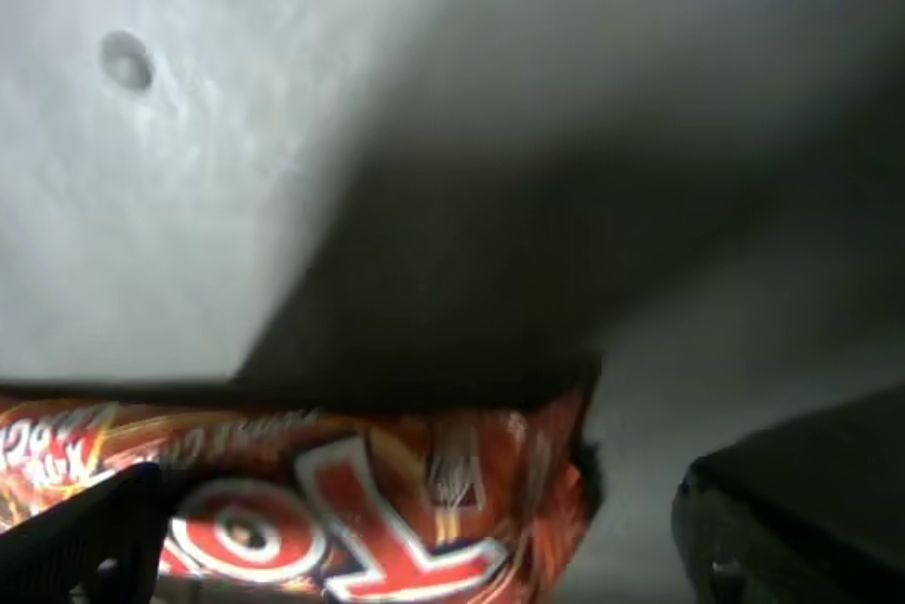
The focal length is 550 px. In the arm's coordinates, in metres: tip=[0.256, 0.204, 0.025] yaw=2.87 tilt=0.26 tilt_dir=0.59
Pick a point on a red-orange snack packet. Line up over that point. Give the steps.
Red-orange snack packet: pixel (299, 489)
Where the gripper would land: (412, 496)
Error right in the image ≈ -0.017 m
Error up in the image ≈ 0.008 m
Image right, in the arm's axes = (cos(yaw), sin(yaw)) = (cos(2.87), sin(2.87)) = (-0.963, 0.268)
Image up, in the arm's axes = (-sin(yaw), cos(yaw)) = (-0.268, -0.963)
Move = error right · image right + error up · image up = -0.017 · (-0.963, 0.268) + 0.008 · (-0.268, -0.963) = (0.014, -0.012) m
Target = tip + move = (0.256, 0.204) + (0.014, -0.012) = (0.270, 0.192) m
Length of the move = √(0.014² + (-0.012)²) = 0.018 m
Lined up before moving (within 0.02 m)? 0.018 < 0.02, so yes
